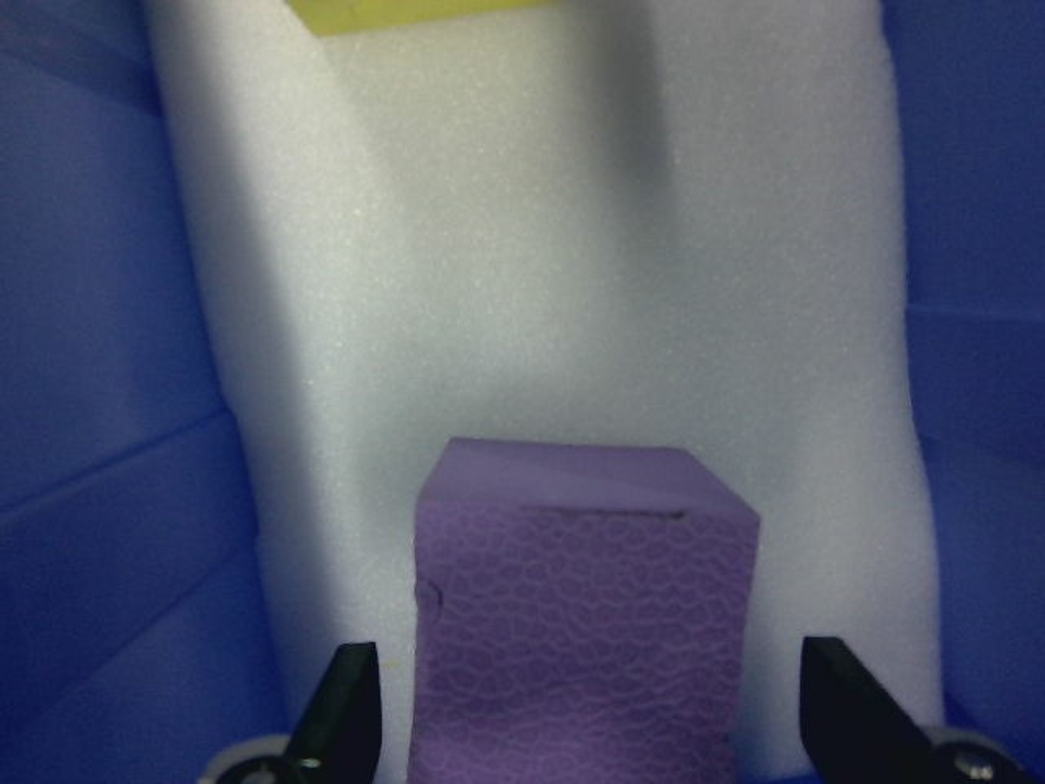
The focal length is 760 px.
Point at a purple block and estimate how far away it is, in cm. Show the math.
Location: (586, 613)
Edge pixels: (418, 611), (746, 620)
Span in the image = √((746 - 418)² + (620 - 611)²) = 328 px
Actual span ≈ 5.9 cm
Distance = focal length · actual span / span in the image = 760 · 5.9 / 328 = 13.7 cm
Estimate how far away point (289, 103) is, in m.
0.18
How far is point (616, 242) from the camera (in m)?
0.18
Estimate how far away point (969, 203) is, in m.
0.16
